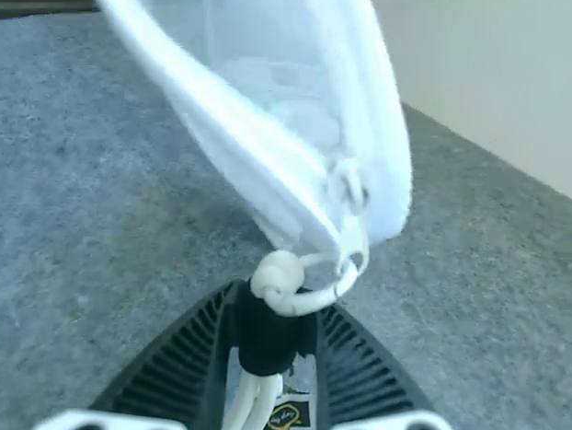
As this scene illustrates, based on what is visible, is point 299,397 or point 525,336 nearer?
point 299,397

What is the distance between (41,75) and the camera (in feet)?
1.266

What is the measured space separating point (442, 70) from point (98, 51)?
0.359m

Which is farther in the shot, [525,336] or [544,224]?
[544,224]

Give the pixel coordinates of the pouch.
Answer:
(265, 114)

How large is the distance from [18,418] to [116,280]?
0.078 meters

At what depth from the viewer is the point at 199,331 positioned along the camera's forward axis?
102mm

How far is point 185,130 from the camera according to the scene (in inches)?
14.15

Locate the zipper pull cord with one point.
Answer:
[276,277]

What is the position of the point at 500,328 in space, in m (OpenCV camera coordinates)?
(0.132, 0.070, 0.254)

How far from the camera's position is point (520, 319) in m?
0.261

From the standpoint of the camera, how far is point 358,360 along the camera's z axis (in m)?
0.093

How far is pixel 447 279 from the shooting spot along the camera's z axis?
0.279 m

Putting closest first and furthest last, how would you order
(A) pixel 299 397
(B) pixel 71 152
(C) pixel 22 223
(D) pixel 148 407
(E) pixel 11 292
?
1. (D) pixel 148 407
2. (A) pixel 299 397
3. (E) pixel 11 292
4. (C) pixel 22 223
5. (B) pixel 71 152

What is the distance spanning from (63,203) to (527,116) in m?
0.392

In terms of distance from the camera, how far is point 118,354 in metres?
0.204

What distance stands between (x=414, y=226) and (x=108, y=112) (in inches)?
10.66

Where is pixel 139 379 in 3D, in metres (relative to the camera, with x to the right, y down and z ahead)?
(-0.029, 0.033, 0.083)

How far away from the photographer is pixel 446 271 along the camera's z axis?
28.5cm
